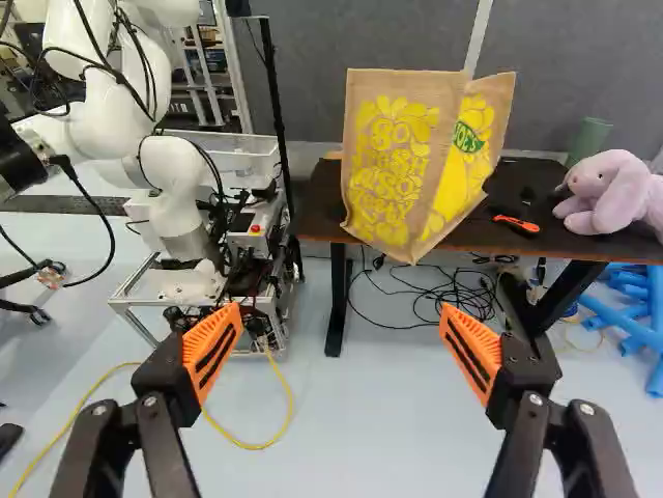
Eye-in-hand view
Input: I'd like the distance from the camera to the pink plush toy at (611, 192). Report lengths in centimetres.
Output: Approximately 52.8 cm.
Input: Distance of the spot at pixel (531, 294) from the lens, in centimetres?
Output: Approximately 112.3 cm.
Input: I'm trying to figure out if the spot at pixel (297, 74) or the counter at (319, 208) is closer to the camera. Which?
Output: The counter at (319, 208).
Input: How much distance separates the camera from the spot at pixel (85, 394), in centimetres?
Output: Approximately 88.6 cm.
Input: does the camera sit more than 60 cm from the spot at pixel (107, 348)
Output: Yep.
